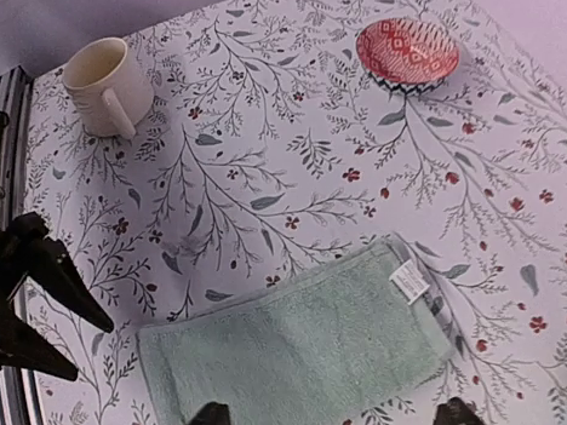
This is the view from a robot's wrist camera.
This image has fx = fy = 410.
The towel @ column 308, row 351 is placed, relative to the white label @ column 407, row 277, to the left in this shot.
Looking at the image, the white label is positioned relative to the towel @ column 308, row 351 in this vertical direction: up.
